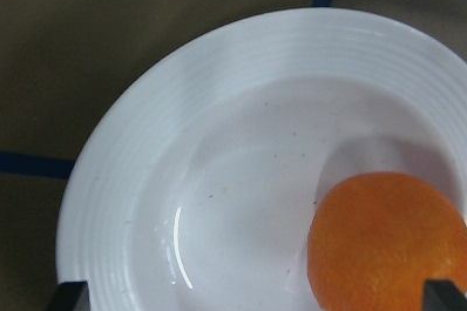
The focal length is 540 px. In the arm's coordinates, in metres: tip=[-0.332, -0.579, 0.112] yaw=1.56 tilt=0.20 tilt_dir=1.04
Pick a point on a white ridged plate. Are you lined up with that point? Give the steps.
White ridged plate: pixel (198, 180)
Spot straight below the gripper: (200, 180)
Offset right in the image ≈ 0.000 m
Offset up in the image ≈ 0.000 m
Image right, in the arm's axes = (cos(yaw), sin(yaw)) = (cos(1.56), sin(1.56)) = (0.011, 1.000)
Image up, in the arm's axes = (-sin(yaw), cos(yaw)) = (-1.000, 0.011)
Move = offset right · image right + offset up · image up = 0.000 · (0.011, 1.000) + 0.000 · (-1.000, 0.011) = (0.000, 0.000) m
Target = tip + move = (-0.332, -0.579) + (0.000, 0.000) = (-0.332, -0.579) m
Distance to move = √(0.000² + 0.000²) = 0.000 m
Lined up (within 0.02 m)? 0.000 < 0.02, so yes
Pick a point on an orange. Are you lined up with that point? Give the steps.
Orange: pixel (386, 232)
Spot straight below the gripper: (200, 180)
Offset right in the image ≈ 0.068 m
Offset up in the image ≈ -0.010 m
Image right, in the arm's axes = (cos(yaw), sin(yaw)) = (cos(1.56), sin(1.56)) = (0.011, 1.000)
Image up, in the arm's axes = (-sin(yaw), cos(yaw)) = (-1.000, 0.011)
Move = offset right · image right + offset up · image up = 0.068 · (0.011, 1.000) + (-0.010) · (-1.000, 0.011) = (0.011, 0.068) m
Target = tip + move = (-0.332, -0.579) + (0.011, 0.068) = (-0.321, -0.511) m
Distance to move = √(0.011² + 0.068²) = 0.069 m
Lined up (within 0.02 m)? 0.069 ≥ 0.02, so no
